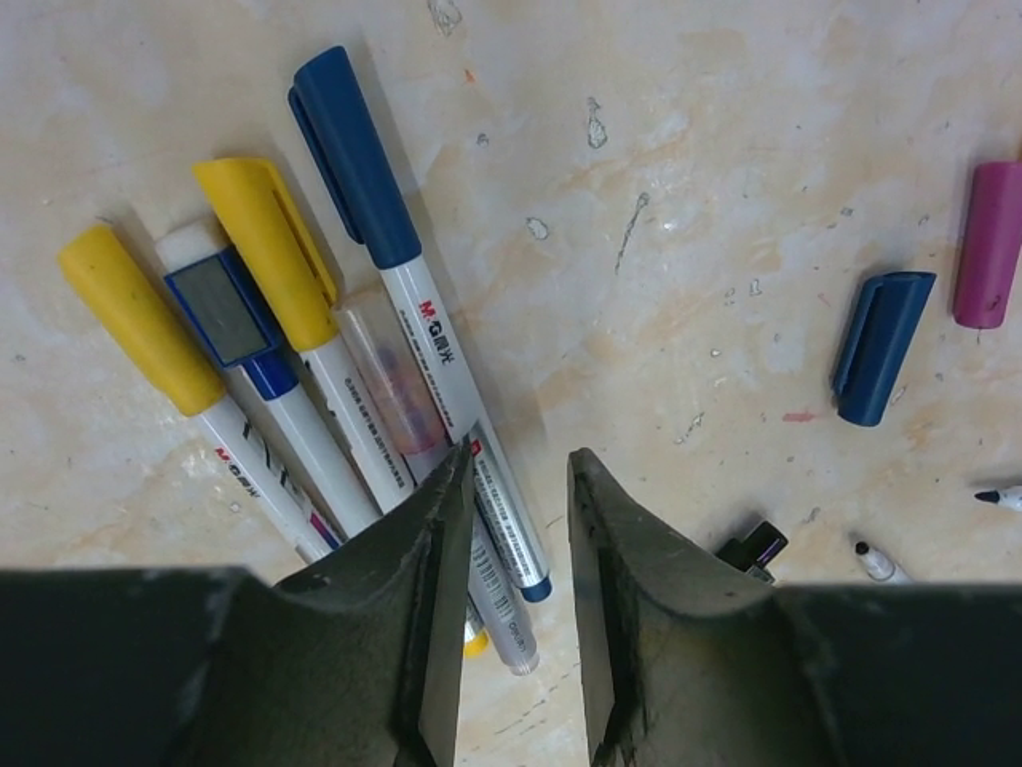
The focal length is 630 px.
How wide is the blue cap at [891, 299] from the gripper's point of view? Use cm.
1.5cm
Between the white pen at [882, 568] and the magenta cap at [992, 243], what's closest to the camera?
the magenta cap
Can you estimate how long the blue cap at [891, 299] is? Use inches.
1.6in
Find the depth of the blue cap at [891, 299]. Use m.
0.155m
